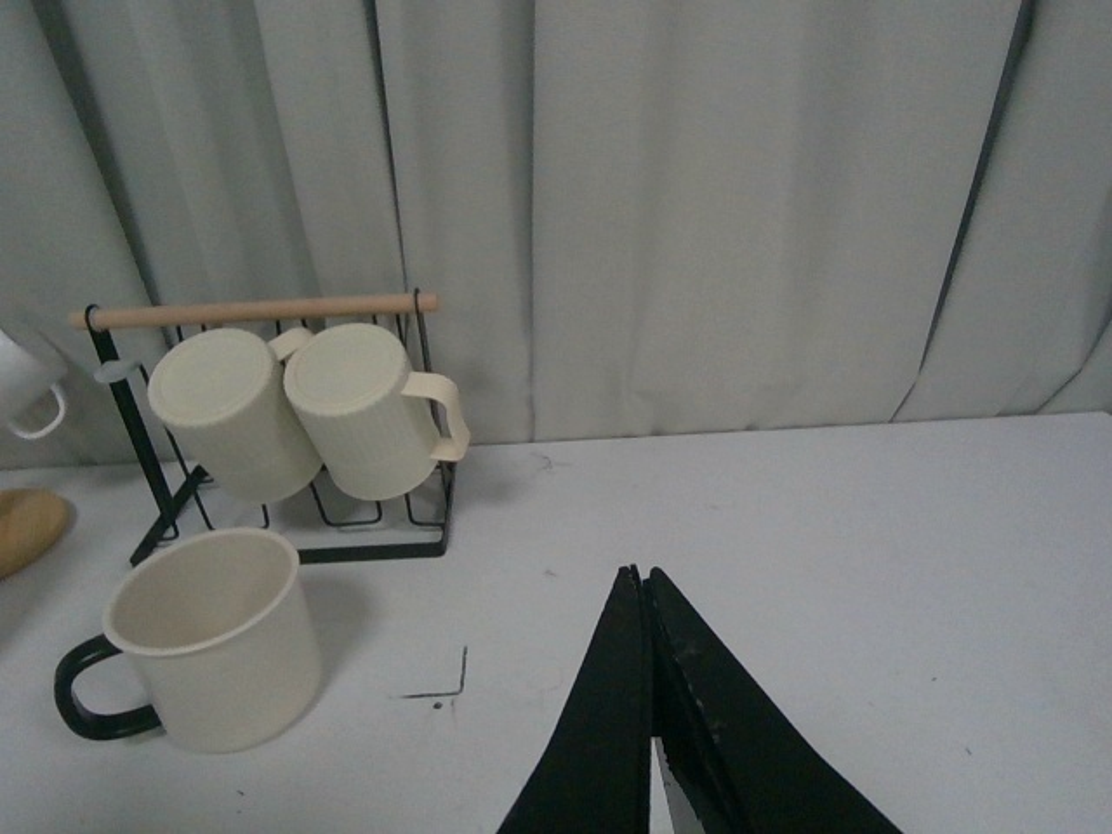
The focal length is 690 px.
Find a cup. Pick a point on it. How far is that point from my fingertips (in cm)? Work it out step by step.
Where the fingertips would meet: at (611, 581), depth ~ 10.0 cm
Cup: at (218, 642), depth ~ 32.9 cm
Ahead = object depth - fingertip depth = 32.9 - 10.0 = 22.9 cm
Right of the fingertips ~ -17.0 cm
Down from the fingertips ~ 8.1 cm
Total distance = sqrt(ahead**2 + right**2 + down**2) = sqrt(22.9**2 + (-17.0)**2 + 8.1**2) = 29.6 cm
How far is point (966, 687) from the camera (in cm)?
40.0
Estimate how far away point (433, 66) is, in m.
0.44
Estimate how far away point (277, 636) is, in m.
0.36
